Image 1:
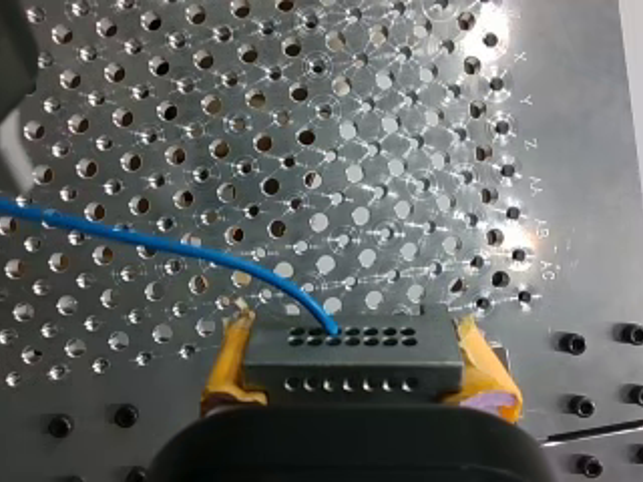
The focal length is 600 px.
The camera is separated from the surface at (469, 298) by 0.283 metres.
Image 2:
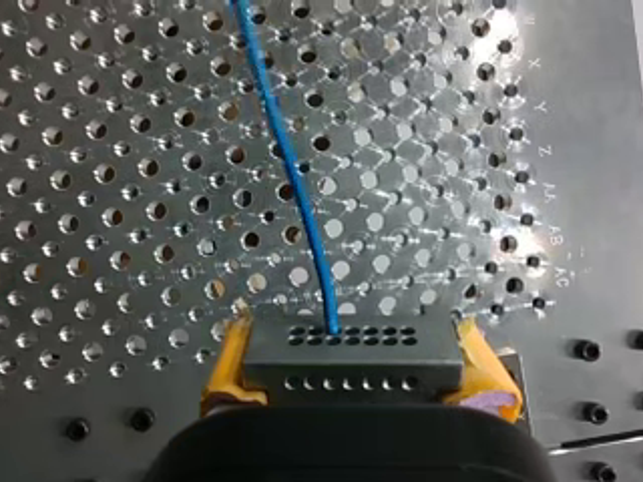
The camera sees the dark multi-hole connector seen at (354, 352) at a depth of 0.107 metres.
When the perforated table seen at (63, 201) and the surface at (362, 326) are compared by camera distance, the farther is the perforated table seen at (63, 201).
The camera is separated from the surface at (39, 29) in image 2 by 0.280 metres.
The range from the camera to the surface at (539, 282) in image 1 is 0.283 metres.
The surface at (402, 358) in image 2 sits 0.105 metres from the camera.
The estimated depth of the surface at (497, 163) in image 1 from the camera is 0.281 metres.
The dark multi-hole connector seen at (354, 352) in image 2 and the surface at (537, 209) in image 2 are 0.203 metres apart.
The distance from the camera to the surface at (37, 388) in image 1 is 0.282 metres.
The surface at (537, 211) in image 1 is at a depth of 0.282 metres.
